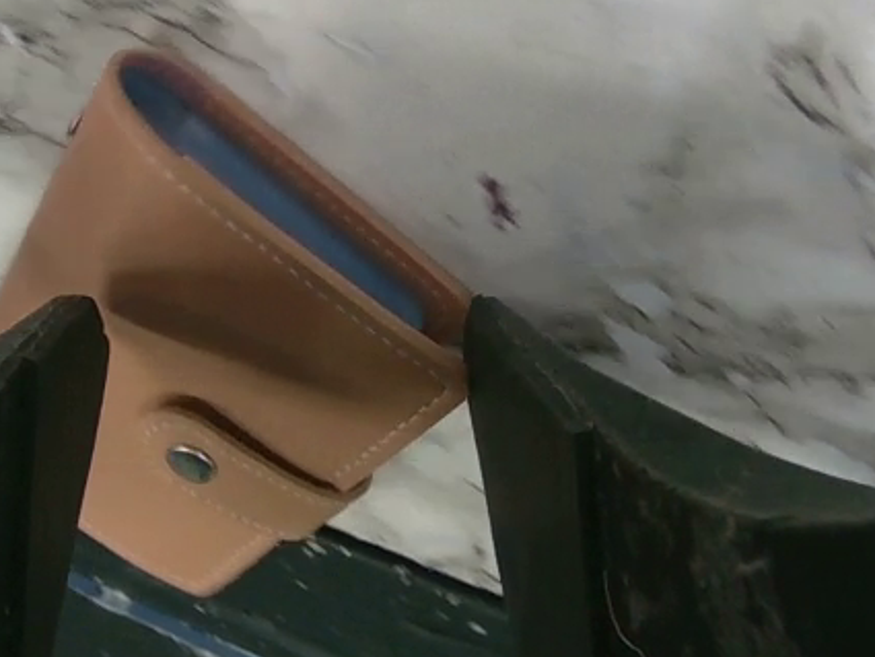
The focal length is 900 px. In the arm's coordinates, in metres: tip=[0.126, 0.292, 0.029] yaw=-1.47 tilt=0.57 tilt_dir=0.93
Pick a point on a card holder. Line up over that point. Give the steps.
Card holder: at (278, 309)
Going straight down, the gripper lands at: (280, 316)
Error right in the image ≈ 0.003 m
Error up in the image ≈ 0.007 m
Image right, in the arm's axes = (cos(yaw), sin(yaw)) = (cos(-1.47), sin(-1.47)) = (0.101, -0.995)
Image up, in the arm's axes = (-sin(yaw), cos(yaw)) = (0.995, 0.101)
Move = error right × image right + error up × image up = 0.003 × (0.101, -0.995) + 0.007 × (0.995, 0.101) = (0.007, -0.002) m
New position = tip + move = (0.126, 0.292) + (0.007, -0.002) = (0.133, 0.290) m
Length of the move = √(0.007² + (-0.002)²) = 0.007 m
Lined up before the move (within 0.02 m)? 0.007 < 0.02, so yes
